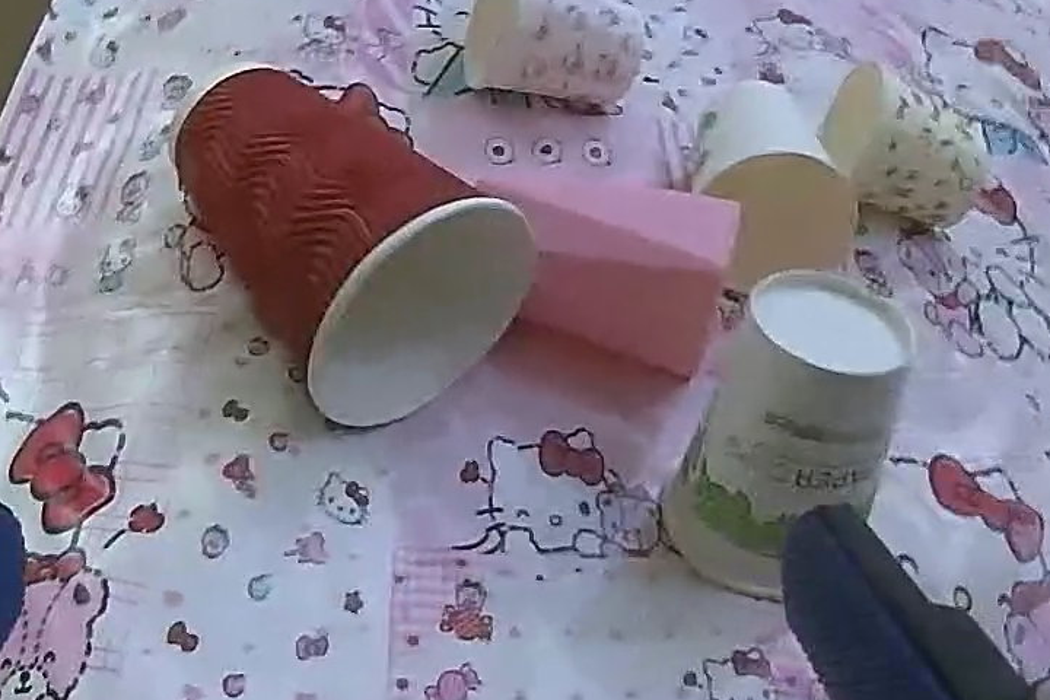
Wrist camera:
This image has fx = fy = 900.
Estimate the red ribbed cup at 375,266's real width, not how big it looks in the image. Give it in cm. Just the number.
7.3
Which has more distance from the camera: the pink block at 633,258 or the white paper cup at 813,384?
pink block
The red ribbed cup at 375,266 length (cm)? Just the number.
13.6
